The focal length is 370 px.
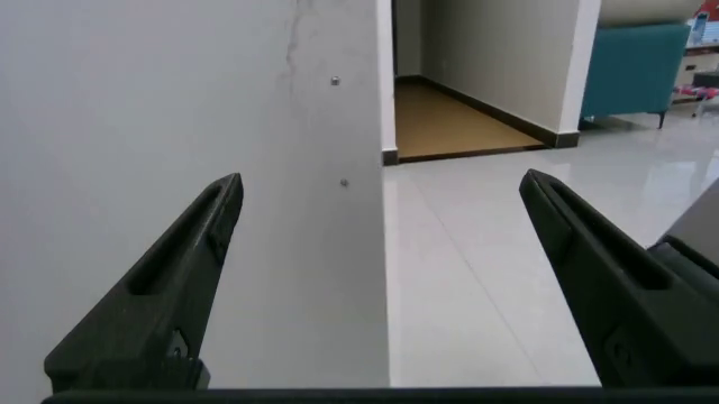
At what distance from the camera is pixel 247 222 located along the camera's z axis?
33.7cm

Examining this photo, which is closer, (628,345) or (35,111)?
(628,345)

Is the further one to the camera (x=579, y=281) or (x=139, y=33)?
(x=139, y=33)

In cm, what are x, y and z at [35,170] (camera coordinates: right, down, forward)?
(-24.8, -2.8, 28.1)

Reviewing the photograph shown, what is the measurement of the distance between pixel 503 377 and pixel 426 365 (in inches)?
6.10

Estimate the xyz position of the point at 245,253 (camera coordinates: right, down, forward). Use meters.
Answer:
(-0.106, 0.044, 0.345)

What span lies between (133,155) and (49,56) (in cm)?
8.4

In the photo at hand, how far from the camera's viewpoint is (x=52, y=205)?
0.958 ft

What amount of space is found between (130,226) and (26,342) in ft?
0.474

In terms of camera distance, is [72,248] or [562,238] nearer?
[562,238]

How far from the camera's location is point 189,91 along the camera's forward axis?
292 mm

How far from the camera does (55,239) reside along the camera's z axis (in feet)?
0.987

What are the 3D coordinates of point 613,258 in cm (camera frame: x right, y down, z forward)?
(6.4, 1.3, 9.2)

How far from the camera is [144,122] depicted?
0.951 feet

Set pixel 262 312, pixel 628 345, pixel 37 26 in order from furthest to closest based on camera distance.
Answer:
pixel 262 312 → pixel 37 26 → pixel 628 345

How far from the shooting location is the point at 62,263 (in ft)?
1.011

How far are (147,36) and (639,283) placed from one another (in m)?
0.327

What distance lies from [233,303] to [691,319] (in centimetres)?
35.1

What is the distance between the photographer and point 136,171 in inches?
11.78

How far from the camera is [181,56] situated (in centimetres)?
28.4

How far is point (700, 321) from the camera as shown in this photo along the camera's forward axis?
7.4cm

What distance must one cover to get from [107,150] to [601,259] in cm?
33.1

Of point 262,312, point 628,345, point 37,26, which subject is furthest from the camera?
point 262,312
